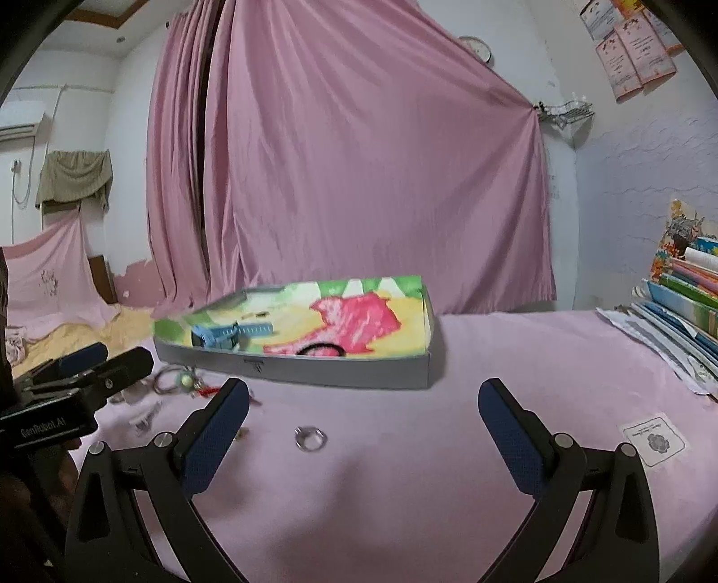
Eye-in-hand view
<question>Does pixel (562,236) appear closer to the camera than pixel (418,420) in this picture? True or false?</question>
<answer>False</answer>
<question>Does pixel (234,114) appear closer to the camera than pixel (378,339) in this picture? True or false?</question>
<answer>False</answer>
<question>how far pixel (418,420) from pixel (562,236)
I need it in cm.</question>
<answer>Around 129.3 cm</answer>
<question>Depth estimate for pixel (362,148), please. I need it in cm.</question>
<answer>Around 101.9 cm</answer>
<question>Report the depth value at pixel (475,295). I need it in cm.</question>
<answer>Around 104.7 cm</answer>
